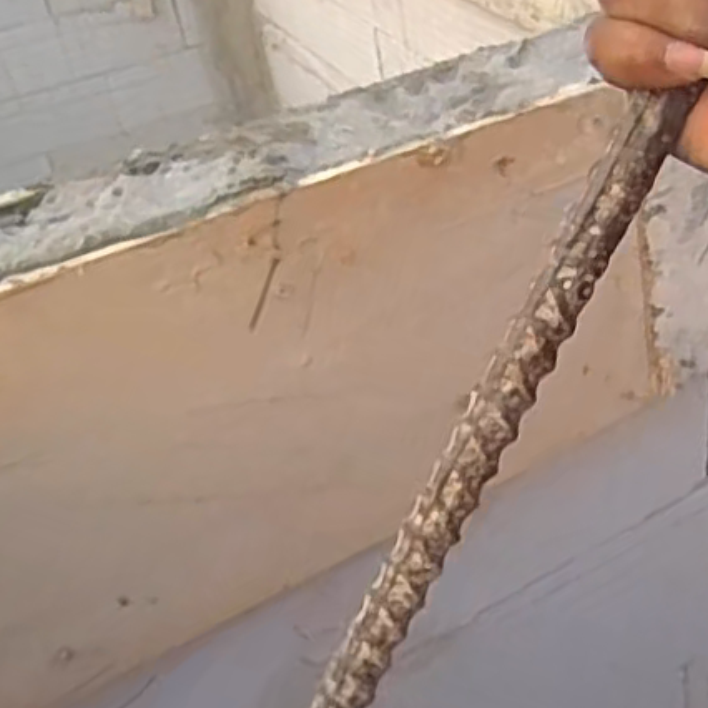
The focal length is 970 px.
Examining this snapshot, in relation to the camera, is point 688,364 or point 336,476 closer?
point 336,476

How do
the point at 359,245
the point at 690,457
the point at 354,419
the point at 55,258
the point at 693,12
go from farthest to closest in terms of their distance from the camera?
the point at 690,457, the point at 354,419, the point at 359,245, the point at 55,258, the point at 693,12

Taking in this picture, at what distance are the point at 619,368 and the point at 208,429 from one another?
0.884 ft

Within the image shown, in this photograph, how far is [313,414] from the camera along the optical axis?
0.56m

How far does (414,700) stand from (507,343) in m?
0.53

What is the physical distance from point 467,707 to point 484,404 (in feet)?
1.83

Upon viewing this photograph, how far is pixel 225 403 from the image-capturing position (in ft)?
1.74

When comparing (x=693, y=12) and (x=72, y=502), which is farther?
(x=72, y=502)

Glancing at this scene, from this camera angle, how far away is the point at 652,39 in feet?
0.78

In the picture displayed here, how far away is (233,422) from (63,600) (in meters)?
0.12

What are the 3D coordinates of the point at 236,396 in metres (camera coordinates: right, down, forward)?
(-0.059, 0.019, 0.530)

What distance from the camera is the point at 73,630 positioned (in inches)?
22.16

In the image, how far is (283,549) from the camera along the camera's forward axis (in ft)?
1.92

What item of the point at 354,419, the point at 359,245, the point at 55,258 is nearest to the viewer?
the point at 55,258

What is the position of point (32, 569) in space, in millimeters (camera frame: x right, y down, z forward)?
(-155, 102, 534)

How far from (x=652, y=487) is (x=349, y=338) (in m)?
0.34

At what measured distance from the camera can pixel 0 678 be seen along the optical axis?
55.8cm

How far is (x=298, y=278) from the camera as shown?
1.673ft

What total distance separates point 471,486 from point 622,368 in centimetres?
36.1

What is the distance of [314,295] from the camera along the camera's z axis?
0.52 meters

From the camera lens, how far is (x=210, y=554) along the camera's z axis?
0.57 meters

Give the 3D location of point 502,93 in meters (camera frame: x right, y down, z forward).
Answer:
(0.086, -0.152, 0.543)

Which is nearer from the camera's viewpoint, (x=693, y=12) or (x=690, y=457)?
(x=693, y=12)
